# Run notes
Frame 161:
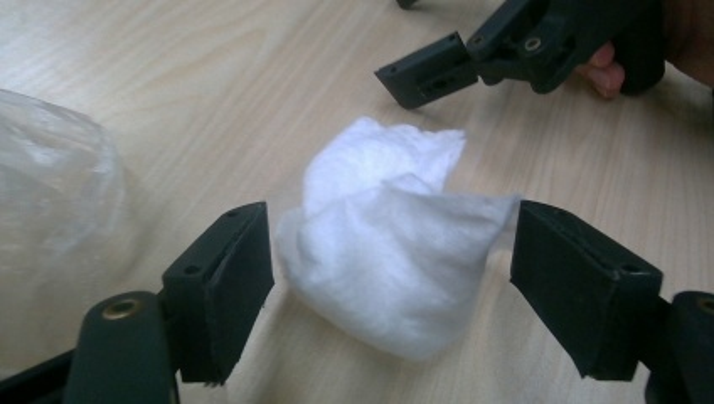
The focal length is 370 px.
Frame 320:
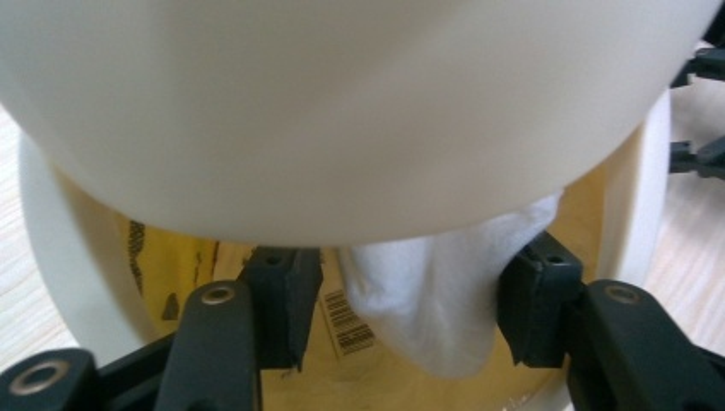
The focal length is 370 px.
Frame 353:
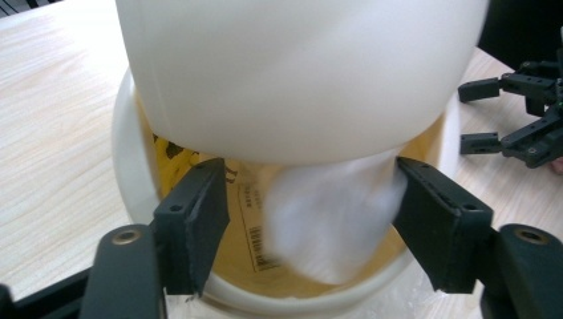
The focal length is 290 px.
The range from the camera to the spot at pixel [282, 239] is 10 centimeters.
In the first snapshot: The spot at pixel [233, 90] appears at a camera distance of 18 centimeters.
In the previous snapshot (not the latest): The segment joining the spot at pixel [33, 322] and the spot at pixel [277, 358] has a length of 20 centimeters.
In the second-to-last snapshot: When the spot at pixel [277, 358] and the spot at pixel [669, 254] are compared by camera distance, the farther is the spot at pixel [669, 254].
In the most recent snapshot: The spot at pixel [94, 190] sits 24 centimeters from the camera.
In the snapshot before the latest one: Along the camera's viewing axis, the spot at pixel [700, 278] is 24 centimeters out.
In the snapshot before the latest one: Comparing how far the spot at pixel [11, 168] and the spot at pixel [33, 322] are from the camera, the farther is the spot at pixel [11, 168].
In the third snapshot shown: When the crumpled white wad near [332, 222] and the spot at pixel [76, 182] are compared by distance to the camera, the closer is the crumpled white wad near [332, 222].
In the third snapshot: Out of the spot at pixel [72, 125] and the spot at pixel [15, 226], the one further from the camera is the spot at pixel [72, 125].
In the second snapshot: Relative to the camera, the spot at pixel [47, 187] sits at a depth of 6 centimeters.
